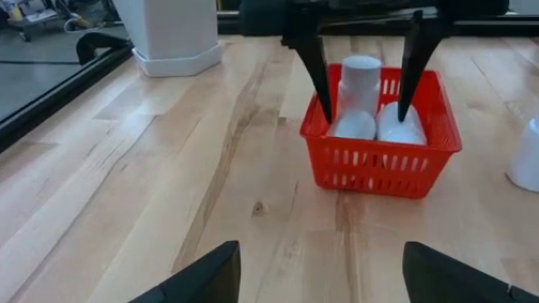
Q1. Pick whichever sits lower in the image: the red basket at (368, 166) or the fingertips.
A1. the fingertips

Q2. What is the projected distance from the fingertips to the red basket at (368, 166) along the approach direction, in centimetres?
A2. 15.5

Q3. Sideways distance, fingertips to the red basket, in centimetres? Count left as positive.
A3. -4.6

